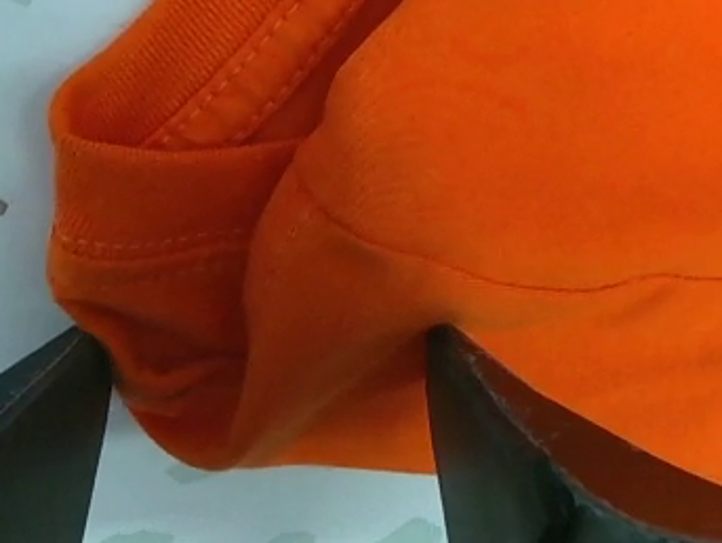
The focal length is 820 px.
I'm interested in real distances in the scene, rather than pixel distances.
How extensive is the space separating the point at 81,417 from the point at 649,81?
0.113m

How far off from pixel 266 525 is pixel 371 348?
60mm

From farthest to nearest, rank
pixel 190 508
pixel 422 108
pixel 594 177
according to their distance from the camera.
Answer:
1. pixel 190 508
2. pixel 594 177
3. pixel 422 108

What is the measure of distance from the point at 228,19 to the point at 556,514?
8.9 cm

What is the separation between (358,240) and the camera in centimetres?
12.5

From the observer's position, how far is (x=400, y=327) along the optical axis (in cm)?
13.7

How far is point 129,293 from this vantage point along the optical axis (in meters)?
0.137

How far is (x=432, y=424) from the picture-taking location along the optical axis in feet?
0.464

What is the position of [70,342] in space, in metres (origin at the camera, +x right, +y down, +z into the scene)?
(-0.046, 0.011, 0.128)

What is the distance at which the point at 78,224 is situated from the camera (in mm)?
131

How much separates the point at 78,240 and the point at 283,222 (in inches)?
1.34

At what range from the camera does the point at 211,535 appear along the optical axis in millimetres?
174

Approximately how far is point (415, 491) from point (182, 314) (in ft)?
0.239

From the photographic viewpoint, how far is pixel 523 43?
5.36 inches

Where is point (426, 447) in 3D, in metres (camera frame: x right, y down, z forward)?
(0.013, 0.035, 0.169)

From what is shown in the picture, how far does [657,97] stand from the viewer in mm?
150

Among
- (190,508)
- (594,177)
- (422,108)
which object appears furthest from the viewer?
(190,508)

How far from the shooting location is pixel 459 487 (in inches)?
4.70

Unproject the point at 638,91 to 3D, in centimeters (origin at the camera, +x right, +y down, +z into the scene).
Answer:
(5.0, -3.2, 14.8)

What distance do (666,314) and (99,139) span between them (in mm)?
111

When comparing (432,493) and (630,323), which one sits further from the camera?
(432,493)

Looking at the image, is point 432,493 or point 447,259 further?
point 432,493

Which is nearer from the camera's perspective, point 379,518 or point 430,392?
point 430,392
